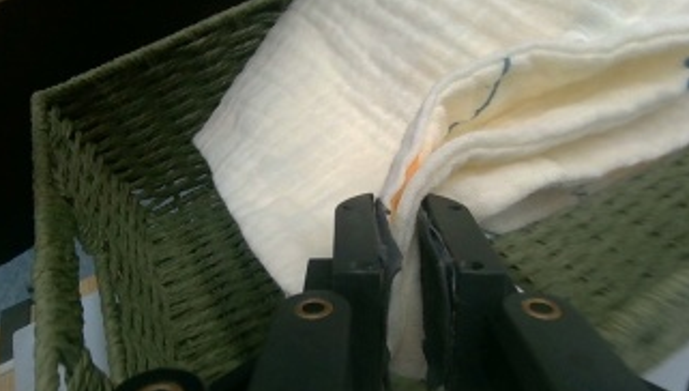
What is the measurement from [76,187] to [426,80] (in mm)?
185

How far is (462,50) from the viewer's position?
0.459 ft

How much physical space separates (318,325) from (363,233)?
2.8cm

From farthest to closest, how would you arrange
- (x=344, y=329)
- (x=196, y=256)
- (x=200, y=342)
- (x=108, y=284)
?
(x=196, y=256), (x=200, y=342), (x=108, y=284), (x=344, y=329)

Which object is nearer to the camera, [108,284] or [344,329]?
[344,329]

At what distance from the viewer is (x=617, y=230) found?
0.845ft

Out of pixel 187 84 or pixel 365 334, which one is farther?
pixel 187 84

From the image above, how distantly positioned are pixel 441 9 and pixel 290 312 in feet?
0.387

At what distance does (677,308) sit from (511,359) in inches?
3.75

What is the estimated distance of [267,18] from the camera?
28.8 centimetres

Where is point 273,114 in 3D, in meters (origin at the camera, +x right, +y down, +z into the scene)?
(-0.026, -0.030, 0.176)

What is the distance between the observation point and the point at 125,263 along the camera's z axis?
25.1cm

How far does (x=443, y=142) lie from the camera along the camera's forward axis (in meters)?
0.119

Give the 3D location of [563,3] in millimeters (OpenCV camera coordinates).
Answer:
(62, -54, 131)

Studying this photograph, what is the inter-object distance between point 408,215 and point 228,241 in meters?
0.226

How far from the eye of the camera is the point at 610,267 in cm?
24.3

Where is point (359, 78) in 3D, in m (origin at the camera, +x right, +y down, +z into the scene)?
(0.005, -0.041, 0.164)

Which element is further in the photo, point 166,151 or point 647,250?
point 166,151

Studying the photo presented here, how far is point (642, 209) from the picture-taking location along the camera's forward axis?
26.3 centimetres

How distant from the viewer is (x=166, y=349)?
245 mm

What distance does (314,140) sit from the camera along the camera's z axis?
16.3 cm

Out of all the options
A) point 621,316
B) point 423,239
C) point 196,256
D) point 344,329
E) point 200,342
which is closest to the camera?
point 344,329

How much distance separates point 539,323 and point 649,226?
23.9cm
